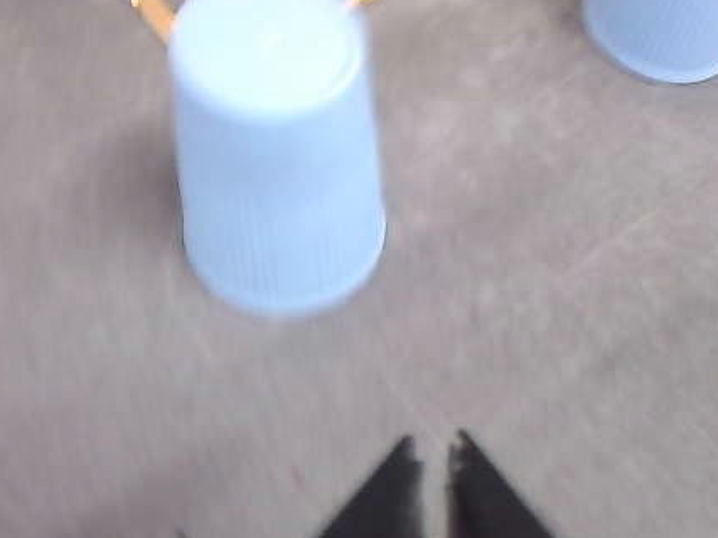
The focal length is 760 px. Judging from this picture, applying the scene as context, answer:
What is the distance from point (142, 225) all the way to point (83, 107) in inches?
2.65

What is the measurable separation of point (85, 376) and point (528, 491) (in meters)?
0.172

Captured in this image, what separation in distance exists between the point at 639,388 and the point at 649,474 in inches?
1.36

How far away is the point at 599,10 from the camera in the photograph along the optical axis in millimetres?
379

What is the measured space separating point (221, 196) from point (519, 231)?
137 millimetres

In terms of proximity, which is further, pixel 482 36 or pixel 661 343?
pixel 482 36

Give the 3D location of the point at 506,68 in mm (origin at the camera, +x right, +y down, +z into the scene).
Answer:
(73, -100, 376)

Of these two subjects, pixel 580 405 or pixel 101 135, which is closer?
pixel 580 405

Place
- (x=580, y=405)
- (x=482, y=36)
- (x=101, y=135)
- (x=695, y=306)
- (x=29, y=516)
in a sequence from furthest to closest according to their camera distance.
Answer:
(x=482, y=36) → (x=101, y=135) → (x=695, y=306) → (x=580, y=405) → (x=29, y=516)

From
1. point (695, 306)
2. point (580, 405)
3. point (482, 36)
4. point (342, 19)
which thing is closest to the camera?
point (342, 19)

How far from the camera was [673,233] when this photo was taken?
335 millimetres

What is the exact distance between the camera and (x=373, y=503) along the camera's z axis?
9.9cm

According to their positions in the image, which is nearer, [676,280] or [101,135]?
[676,280]

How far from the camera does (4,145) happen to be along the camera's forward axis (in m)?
0.346

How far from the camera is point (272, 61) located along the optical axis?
0.763ft

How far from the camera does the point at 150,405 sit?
0.971 ft

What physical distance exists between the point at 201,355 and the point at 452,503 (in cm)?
21.7

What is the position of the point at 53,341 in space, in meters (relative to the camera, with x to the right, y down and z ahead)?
(-0.116, 0.028, 0.307)

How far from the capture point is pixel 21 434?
0.951 feet

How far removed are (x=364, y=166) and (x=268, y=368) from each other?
0.090m

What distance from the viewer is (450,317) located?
315 millimetres

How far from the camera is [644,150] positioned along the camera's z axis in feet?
1.167

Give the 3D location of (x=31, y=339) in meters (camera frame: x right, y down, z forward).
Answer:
(-0.124, 0.027, 0.306)
